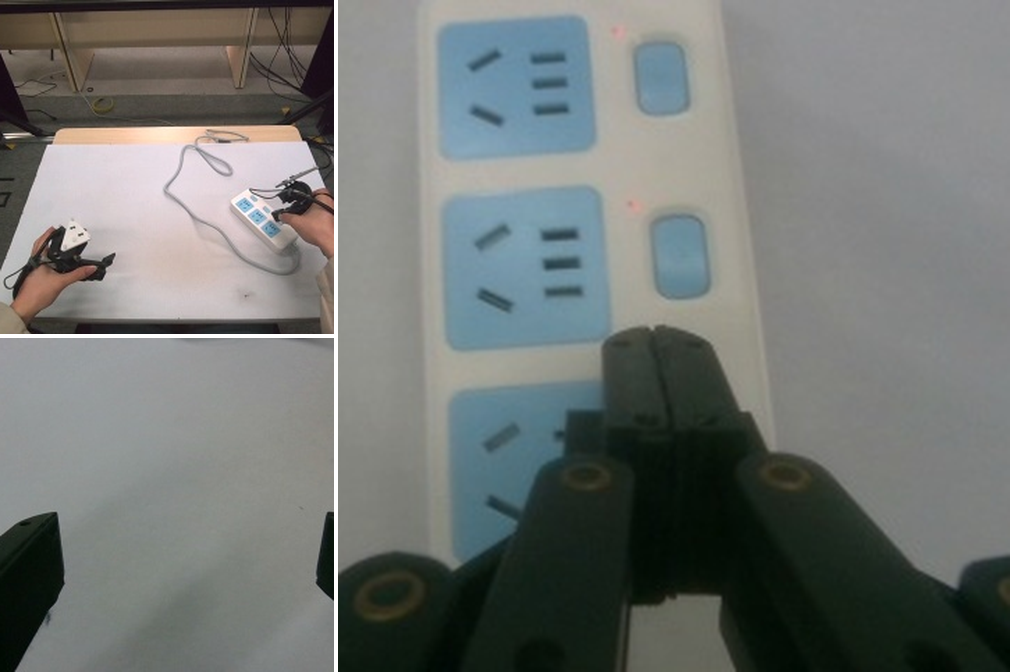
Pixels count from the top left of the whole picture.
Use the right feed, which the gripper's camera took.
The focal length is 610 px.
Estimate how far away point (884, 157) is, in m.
0.162
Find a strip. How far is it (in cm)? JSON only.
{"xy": [579, 211], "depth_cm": 12.9}
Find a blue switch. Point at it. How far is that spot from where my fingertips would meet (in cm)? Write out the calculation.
Where the fingertips would meet: at (645, 383), depth ≈ 11.2 cm
Blue switch: at (677, 256), depth ≈ 12.8 cm
Forward = object depth - fingertip depth = 12.8 - 11.2 = 1.6 cm
Right of the fingertips ≈ 0.8 cm
Down from the fingertips ≈ -2.5 cm
Total distance = sqrt(forward^2 + right^2 + down^2) = sqrt(1.6^2 + 0.8^2 + (-2.5)^2) = 3.1 cm
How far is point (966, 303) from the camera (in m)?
0.155
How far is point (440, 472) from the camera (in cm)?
12.0
